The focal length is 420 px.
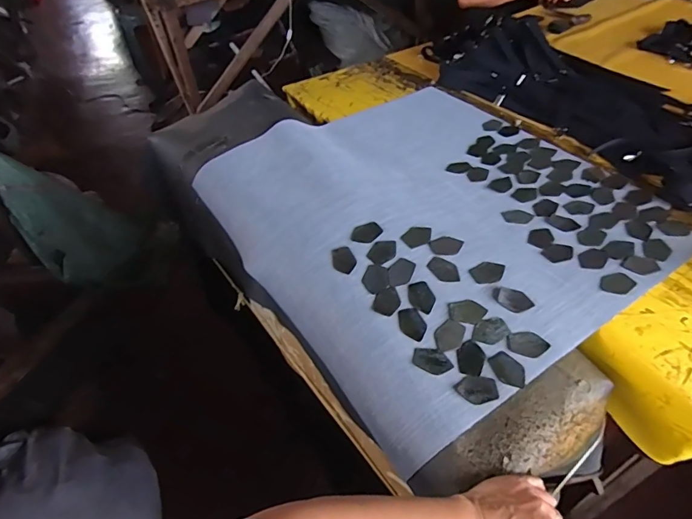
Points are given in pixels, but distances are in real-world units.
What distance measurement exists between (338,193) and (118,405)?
4.416 feet

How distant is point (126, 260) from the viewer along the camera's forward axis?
1.94 metres

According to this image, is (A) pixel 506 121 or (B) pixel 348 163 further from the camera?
(A) pixel 506 121

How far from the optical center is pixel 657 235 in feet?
2.42

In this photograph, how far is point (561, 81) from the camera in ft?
3.51

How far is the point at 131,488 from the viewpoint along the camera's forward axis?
1111 millimetres

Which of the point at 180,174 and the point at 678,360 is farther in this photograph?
the point at 180,174

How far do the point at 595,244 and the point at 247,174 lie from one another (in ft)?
2.19

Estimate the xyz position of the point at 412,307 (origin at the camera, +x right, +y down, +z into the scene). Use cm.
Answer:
(10.3, 7.4, 65.7)

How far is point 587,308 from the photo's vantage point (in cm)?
64.0

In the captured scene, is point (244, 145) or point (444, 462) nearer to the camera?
point (444, 462)

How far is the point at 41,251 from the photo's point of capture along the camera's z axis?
155.6 cm

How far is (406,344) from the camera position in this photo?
0.62 meters

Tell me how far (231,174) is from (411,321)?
19.46 inches

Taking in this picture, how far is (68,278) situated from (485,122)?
161.1cm

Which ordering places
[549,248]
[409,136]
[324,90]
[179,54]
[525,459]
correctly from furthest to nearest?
1. [179,54]
2. [324,90]
3. [409,136]
4. [549,248]
5. [525,459]

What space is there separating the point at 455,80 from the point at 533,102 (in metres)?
0.23

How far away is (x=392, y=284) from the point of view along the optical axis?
67.9cm

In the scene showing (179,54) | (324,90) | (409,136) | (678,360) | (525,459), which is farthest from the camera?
(179,54)

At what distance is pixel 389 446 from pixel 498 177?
22.71 inches

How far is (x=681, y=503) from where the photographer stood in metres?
1.43

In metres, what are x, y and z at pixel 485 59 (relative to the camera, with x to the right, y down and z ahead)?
(0.378, -0.543, 1.152)

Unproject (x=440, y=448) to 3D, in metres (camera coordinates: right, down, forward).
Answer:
(0.121, 0.243, 0.545)
